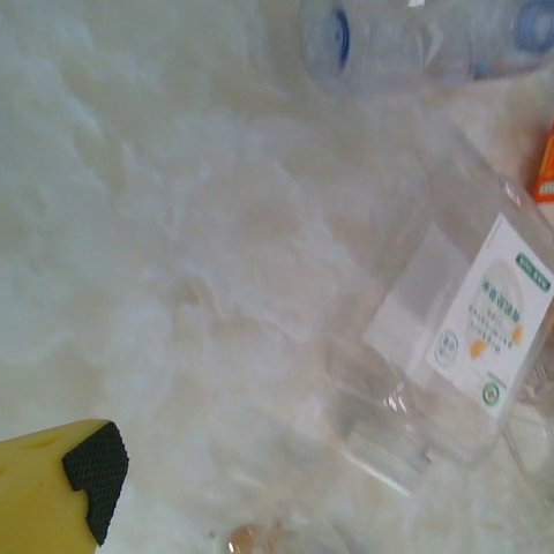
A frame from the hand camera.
From the hand's current position, the white label at (485, 335) is to the right.
In camera coordinates, the white label at (485, 335) has a depth of 0.226 meters.
